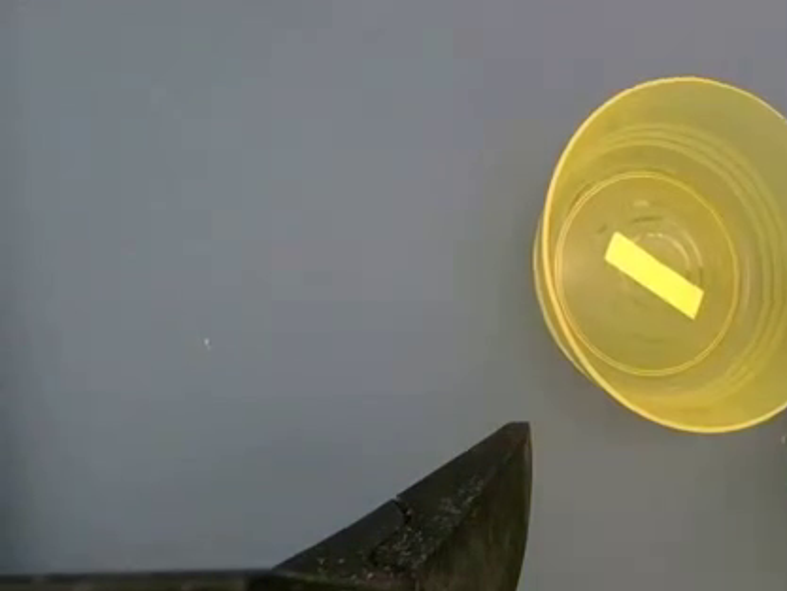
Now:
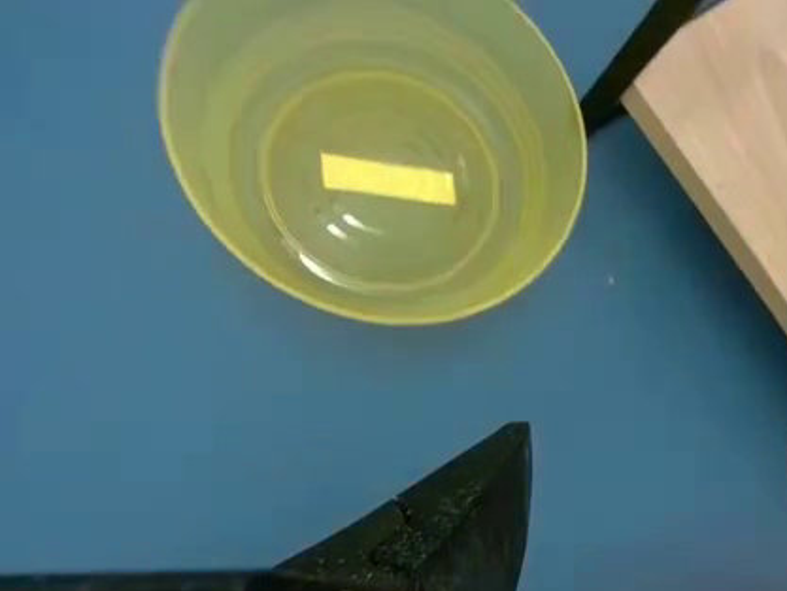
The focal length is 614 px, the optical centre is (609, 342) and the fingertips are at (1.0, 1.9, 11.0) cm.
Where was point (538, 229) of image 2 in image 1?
[741, 390]
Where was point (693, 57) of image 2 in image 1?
out of view
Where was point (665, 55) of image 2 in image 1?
out of view
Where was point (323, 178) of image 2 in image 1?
[607, 250]
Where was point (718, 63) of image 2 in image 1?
out of view
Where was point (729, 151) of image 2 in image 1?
out of view
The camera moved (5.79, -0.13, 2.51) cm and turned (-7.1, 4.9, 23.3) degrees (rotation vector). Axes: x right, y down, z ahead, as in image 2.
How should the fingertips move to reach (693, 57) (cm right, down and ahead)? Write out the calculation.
Match in image 1: out of view, so can't triangulate
Estimated depth ≈ 24.2 cm
Right of the camera = (x - centre x) * depth / focal length = (693 - 609) * 24.2 / 614 = 3.3 cm
Down from the camera = (y - centre y) * depth / focal length = (57 - 342) * 24.2 / 614 = -11.2 cm
From the fingertips = (right, down, depth) - fingertips = (3.3, -11.2, 24.2) - (1.0, 1.9, 11.0) = (2.3, -13.1, 13.2) cm
If I closed now, would that point be between the fingertips? no
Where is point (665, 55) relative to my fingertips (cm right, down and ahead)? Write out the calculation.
Match in image 1: out of view, so can't triangulate
Estimated depth ≈ 23.6 cm
Right of the camera = (x - centre x) * depth / focal length = (665 - 609) * 23.6 / 614 = 2.2 cm
Down from the camera = (y - centre y) * depth / focal length = (55 - 342) * 23.6 / 614 = -11.0 cm
From the fingertips = (right, down, depth) - fingertips = (2.2, -11.0, 23.6) - (1.0, 1.9, 11.0) = (1.2, -12.9, 12.6) cm
If I closed now, would that point be between the fingertips? no
